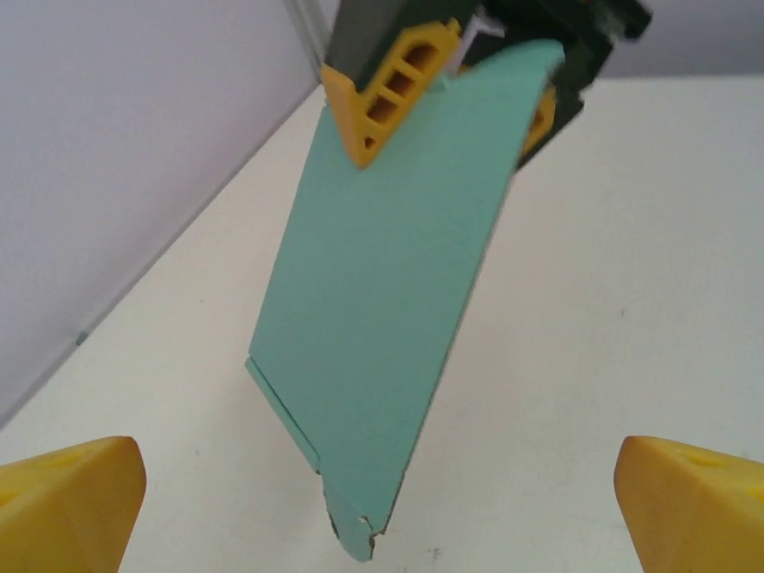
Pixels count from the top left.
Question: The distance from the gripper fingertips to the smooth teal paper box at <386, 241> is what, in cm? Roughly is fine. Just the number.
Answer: 8

